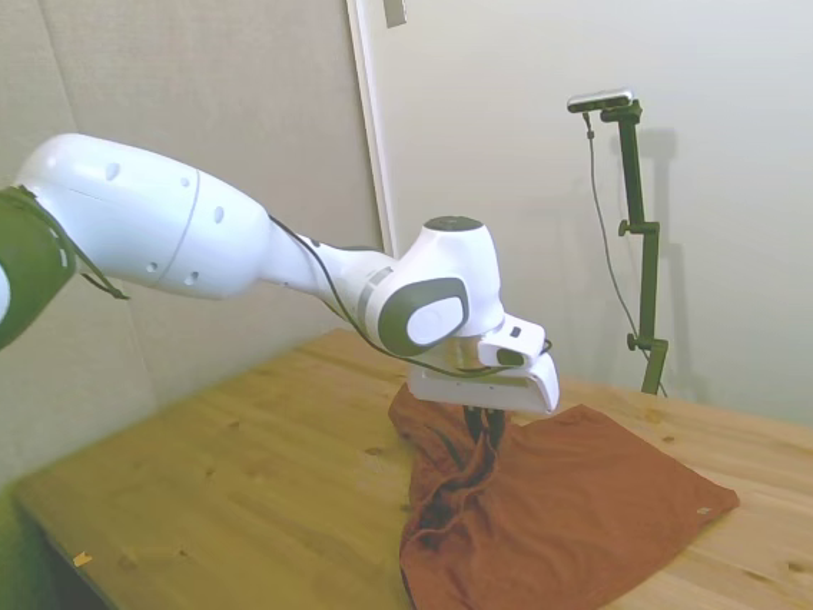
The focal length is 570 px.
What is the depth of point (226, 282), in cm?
48.9
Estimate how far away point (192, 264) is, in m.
0.464
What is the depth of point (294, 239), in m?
0.632
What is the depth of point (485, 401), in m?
0.735
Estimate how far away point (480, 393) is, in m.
0.733
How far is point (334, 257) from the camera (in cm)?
67.4
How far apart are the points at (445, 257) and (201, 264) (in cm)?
26.2
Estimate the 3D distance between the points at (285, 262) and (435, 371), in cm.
25.2
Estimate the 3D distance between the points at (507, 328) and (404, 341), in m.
0.153
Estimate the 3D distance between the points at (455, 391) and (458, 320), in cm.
16.0
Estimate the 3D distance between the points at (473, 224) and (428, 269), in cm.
7.7
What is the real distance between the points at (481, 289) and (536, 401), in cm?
16.4
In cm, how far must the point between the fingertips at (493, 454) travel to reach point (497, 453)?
2.1
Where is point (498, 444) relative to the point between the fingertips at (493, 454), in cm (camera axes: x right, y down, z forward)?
0.4, -2.2, -2.7
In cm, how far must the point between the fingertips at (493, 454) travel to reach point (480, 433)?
4.7
